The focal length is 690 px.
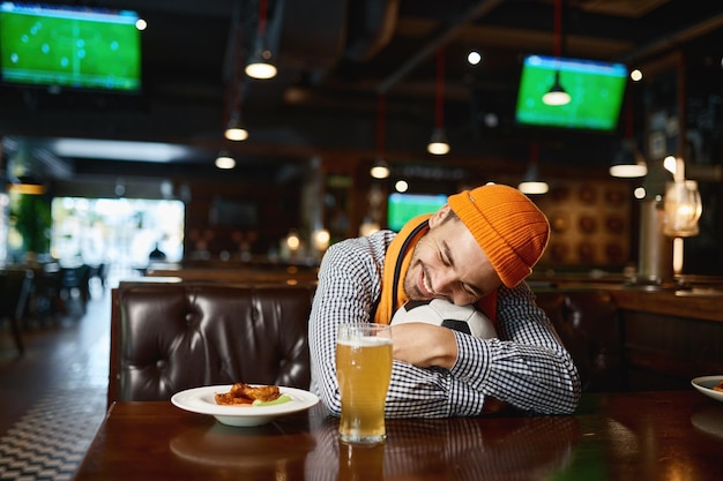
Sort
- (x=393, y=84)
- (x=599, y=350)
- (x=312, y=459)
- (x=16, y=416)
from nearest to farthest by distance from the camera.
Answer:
(x=312, y=459)
(x=599, y=350)
(x=16, y=416)
(x=393, y=84)

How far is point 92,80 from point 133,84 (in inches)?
14.2

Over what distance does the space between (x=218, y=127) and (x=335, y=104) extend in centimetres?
177

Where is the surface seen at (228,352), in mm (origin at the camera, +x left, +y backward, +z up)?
(408, -2102, -343)

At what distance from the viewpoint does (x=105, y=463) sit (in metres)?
1.00

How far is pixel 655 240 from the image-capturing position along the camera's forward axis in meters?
3.03

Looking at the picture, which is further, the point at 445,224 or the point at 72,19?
the point at 72,19

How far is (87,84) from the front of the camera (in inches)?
253

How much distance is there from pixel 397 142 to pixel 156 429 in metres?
10.1

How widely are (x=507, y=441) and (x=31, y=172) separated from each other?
15.5m

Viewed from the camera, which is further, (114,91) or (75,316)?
(75,316)

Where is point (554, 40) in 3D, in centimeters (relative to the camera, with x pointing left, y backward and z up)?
(-215, -764, 222)

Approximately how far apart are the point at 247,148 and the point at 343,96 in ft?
5.62

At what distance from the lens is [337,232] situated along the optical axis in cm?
1120

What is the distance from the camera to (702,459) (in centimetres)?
111

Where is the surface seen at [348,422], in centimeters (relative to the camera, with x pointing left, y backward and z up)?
(2, -117, -31)

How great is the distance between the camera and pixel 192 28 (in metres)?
8.12

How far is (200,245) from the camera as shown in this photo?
17578mm

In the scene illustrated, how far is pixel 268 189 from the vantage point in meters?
17.8

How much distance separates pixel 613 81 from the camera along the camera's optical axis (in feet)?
22.9

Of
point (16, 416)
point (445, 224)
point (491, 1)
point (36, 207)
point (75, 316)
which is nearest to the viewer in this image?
point (445, 224)

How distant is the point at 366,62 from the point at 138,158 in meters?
8.82

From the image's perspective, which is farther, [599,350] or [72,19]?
[72,19]
